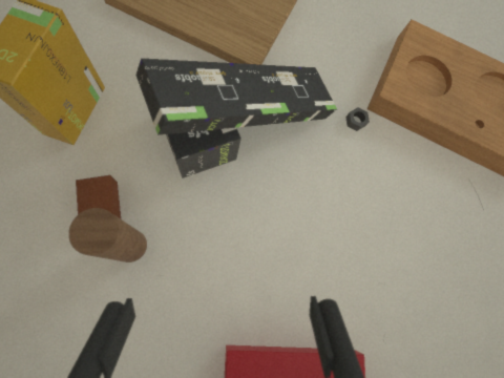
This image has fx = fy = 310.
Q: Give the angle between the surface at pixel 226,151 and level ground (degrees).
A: 90
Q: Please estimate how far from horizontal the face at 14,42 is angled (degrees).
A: 0
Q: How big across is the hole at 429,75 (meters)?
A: 0.04
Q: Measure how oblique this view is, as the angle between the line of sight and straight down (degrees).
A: 17
